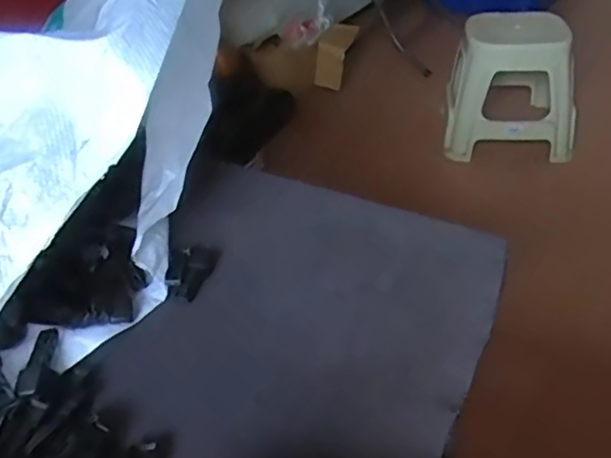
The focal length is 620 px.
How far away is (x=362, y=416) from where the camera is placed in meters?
0.383

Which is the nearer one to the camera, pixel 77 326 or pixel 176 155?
pixel 77 326

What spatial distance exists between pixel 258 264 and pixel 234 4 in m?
1.563

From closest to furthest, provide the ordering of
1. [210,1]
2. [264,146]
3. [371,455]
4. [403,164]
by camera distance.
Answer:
1. [371,455]
2. [210,1]
3. [264,146]
4. [403,164]

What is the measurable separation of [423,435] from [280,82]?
1.561 metres

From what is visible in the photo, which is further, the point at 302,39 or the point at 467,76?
the point at 302,39

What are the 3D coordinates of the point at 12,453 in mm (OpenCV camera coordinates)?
(-169, 130, 357)

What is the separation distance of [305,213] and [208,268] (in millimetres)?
103

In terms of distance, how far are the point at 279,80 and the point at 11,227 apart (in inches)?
60.12

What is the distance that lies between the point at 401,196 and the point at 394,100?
0.293 meters

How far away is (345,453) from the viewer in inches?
14.34

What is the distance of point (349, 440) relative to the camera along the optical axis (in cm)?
37.0

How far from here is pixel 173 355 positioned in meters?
0.425

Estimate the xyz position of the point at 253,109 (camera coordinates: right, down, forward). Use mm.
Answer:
(-120, -275, 1421)

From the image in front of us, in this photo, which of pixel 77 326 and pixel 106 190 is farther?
pixel 106 190

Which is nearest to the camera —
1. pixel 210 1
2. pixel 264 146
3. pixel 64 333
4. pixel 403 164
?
pixel 64 333

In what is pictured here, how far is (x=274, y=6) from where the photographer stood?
74.56 inches

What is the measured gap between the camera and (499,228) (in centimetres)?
168.8

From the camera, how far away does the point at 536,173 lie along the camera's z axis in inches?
61.24

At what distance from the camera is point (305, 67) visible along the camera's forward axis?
70.59 inches

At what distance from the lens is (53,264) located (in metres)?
0.473

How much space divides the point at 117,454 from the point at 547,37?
56.09 inches

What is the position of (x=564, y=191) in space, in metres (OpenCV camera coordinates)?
(0.666, -0.096, 1.587)
